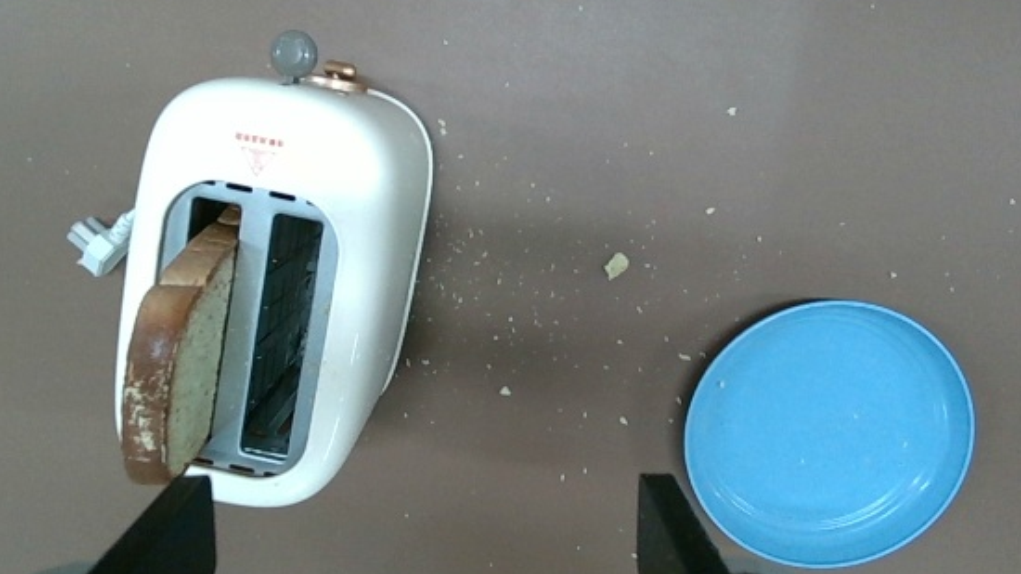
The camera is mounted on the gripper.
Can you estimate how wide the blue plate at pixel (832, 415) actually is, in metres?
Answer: approx. 0.197 m
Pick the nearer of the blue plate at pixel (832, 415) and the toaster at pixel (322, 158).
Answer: the toaster
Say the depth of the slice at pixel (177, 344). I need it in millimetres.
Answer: approx. 293 mm
